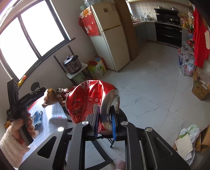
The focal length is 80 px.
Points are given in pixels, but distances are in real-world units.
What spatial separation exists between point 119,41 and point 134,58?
24.22 inches

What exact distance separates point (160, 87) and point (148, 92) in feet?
0.792

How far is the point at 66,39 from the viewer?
134.4cm

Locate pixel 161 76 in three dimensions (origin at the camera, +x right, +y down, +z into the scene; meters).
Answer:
(0.993, -0.181, 1.156)

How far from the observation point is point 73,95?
139 mm

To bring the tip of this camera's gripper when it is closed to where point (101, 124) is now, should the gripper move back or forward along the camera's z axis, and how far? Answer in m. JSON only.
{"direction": "back", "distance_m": 0.021}

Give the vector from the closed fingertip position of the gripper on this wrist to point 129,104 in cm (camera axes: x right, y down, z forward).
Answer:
(34.3, 20.4, 93.6)

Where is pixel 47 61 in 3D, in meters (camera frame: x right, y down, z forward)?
(-1.060, -0.468, 1.155)

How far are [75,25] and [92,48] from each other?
0.669 m

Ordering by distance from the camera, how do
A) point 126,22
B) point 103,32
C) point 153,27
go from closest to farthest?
point 103,32 → point 126,22 → point 153,27

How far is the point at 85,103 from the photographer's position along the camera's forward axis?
131 mm

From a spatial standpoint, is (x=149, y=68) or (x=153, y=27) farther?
(x=153, y=27)

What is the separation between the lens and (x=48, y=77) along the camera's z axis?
1282 millimetres

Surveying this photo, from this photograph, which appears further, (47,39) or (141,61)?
(141,61)

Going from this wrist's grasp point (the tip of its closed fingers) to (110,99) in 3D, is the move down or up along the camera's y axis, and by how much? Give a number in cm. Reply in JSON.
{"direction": "up", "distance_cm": 2.0}

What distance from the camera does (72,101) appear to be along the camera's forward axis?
135 millimetres

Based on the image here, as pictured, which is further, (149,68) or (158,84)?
(149,68)

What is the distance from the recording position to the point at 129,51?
158.6 centimetres

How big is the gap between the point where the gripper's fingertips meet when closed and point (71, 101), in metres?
0.062

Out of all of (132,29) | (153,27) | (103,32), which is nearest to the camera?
(103,32)

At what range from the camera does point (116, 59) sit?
1.435 m

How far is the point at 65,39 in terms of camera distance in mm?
1339

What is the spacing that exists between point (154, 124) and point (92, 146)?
0.809 metres

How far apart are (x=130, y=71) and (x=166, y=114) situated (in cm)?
103.0

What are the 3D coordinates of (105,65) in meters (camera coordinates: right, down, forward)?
(0.015, -0.476, 1.761)

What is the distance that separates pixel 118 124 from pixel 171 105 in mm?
1163

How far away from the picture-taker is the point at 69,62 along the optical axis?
1122mm
